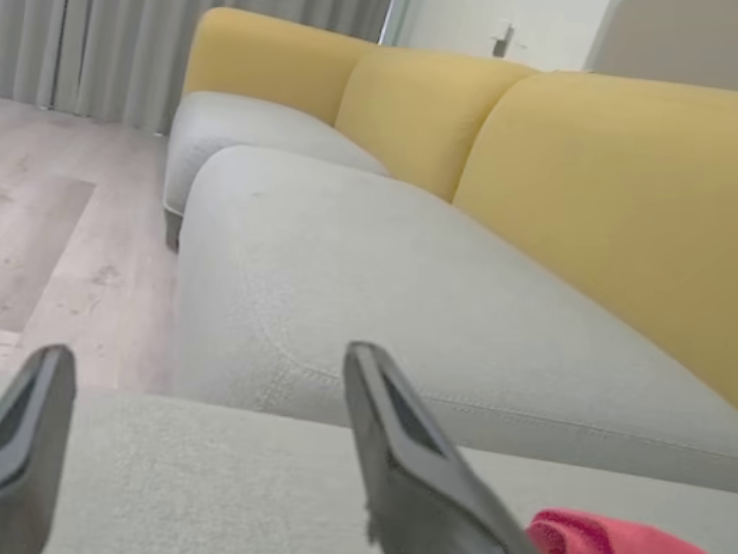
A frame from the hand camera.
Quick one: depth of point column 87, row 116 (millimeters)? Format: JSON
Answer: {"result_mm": 3341}
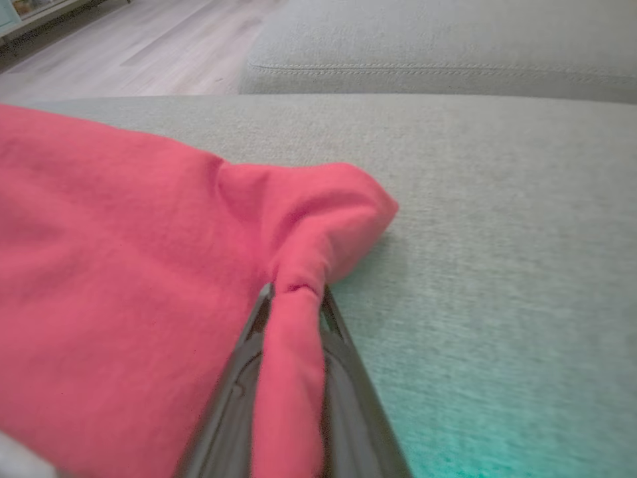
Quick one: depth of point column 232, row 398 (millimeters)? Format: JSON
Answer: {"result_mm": 63}
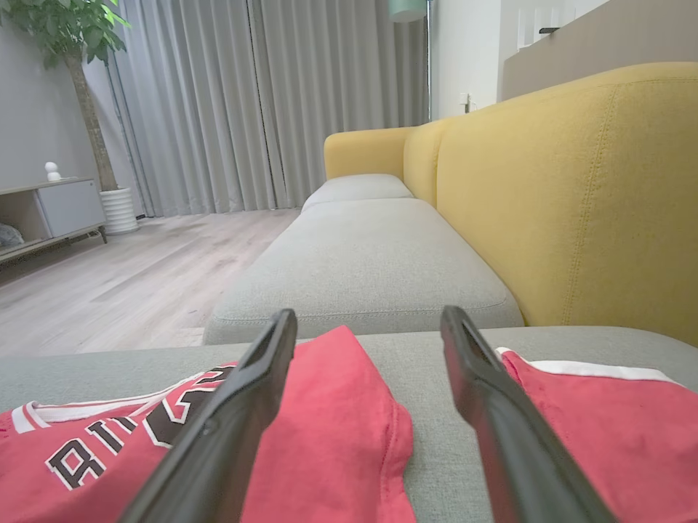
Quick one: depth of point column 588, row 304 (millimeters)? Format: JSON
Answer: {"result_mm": 514}
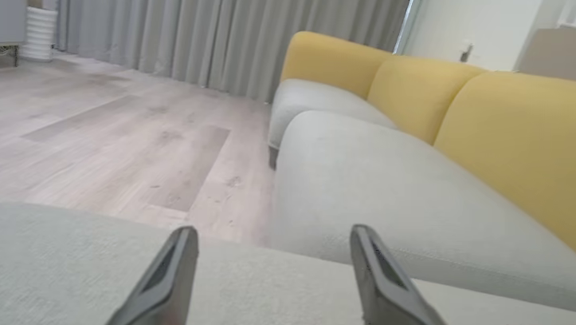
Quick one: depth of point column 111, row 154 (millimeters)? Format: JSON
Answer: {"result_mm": 1520}
